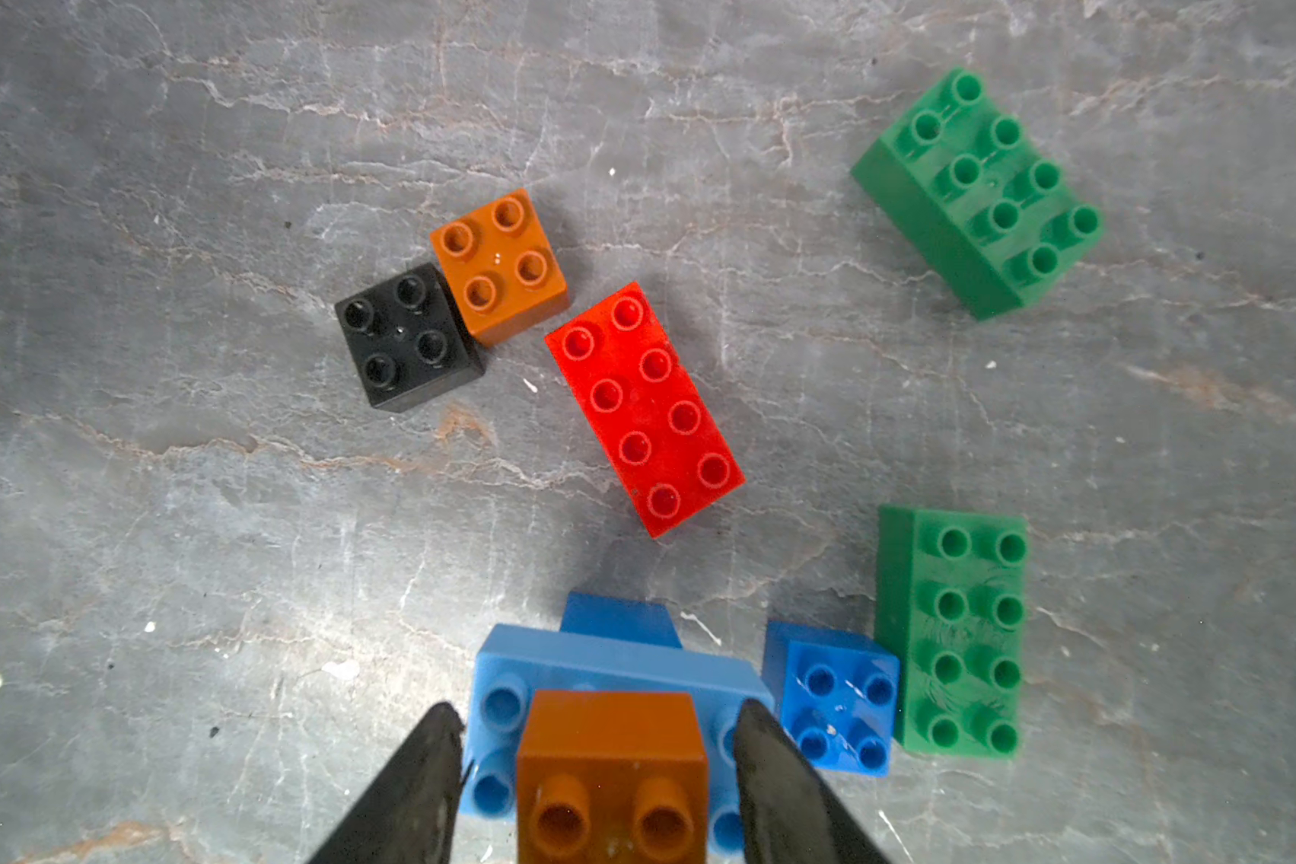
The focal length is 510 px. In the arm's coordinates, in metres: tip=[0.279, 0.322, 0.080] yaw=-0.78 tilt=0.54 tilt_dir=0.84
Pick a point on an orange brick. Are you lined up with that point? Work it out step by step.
Orange brick: pixel (609, 757)
Going straight down, the gripper lands at: (601, 725)
Offset right in the image ~ 0.001 m
Offset up in the image ~ 0.003 m
Image right, in the arm's axes = (cos(yaw), sin(yaw)) = (cos(-0.78), sin(-0.78)) = (0.711, -0.703)
Image up, in the arm's axes = (-sin(yaw), cos(yaw)) = (0.703, 0.711)
Move = offset right * image right + offset up * image up = 0.001 * (0.711, -0.703) + 0.003 * (0.703, 0.711) = (0.003, 0.001) m
Target = tip + move = (0.279, 0.322) + (0.003, 0.001) = (0.282, 0.323) m
Length of the move = sqrt(0.003**2 + 0.001**2) = 0.003 m
Lined up (within 0.02 m)? 0.003 < 0.02, so yes
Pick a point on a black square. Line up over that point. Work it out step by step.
Black square: pixel (412, 348)
Going straight down, the gripper lands at: (601, 725)
Offset right in the image ~ -0.058 m
Offset up in the image ~ 0.077 m
Image right, in the arm's axes = (cos(yaw), sin(yaw)) = (cos(-0.78), sin(-0.78)) = (0.711, -0.703)
Image up, in the arm's axes = (-sin(yaw), cos(yaw)) = (0.703, 0.711)
Move = offset right * image right + offset up * image up = -0.058 * (0.711, -0.703) + 0.077 * (0.703, 0.711) = (0.013, 0.096) m
Target = tip + move = (0.279, 0.322) + (0.013, 0.096) = (0.292, 0.418) m
Length of the move = sqrt(0.013**2 + 0.096**2) = 0.097 m
Lined up before the move (within 0.02 m)? 0.097 >= 0.02, so no
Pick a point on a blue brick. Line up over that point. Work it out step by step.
Blue brick: pixel (828, 671)
Going straight down, the gripper lands at: (601, 725)
Offset right in the image ~ 0.061 m
Offset up in the image ~ -0.007 m (as if seen from straight overhead; perspective puts the point's pixel above the landing spot)
Image right, in the arm's axes = (cos(yaw), sin(yaw)) = (cos(-0.78), sin(-0.78)) = (0.711, -0.703)
Image up, in the arm's axes = (-sin(yaw), cos(yaw)) = (0.703, 0.711)
Move = offset right * image right + offset up * image up = 0.061 * (0.711, -0.703) + (-0.007) * (0.703, 0.711) = (0.038, -0.048) m
Target = tip + move = (0.279, 0.322) + (0.038, -0.048) = (0.317, 0.274) m
Length of the move = sqrt(0.038**2 + (-0.048)**2) = 0.061 m
Lined up before the move (within 0.02 m)? 0.061 >= 0.02, so no
